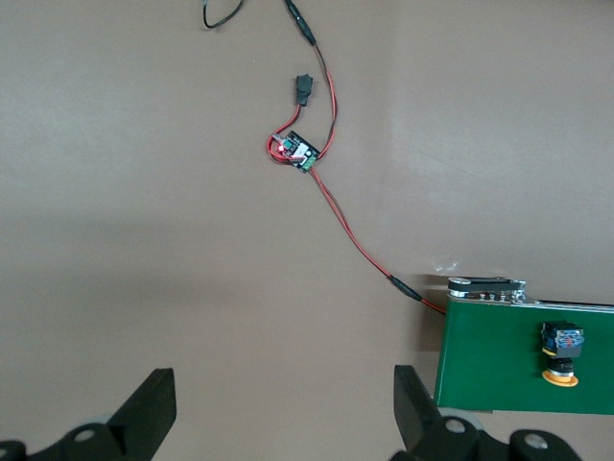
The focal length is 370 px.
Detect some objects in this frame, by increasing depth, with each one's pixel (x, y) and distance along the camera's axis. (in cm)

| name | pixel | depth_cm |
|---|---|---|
| black power connector | [302, 25] | 47.8 |
| black power connector | [303, 83] | 48.1 |
| small circuit board | [293, 146] | 49.3 |
| green box | [491, 357] | 49.4 |
| black power connector | [398, 283] | 53.7 |

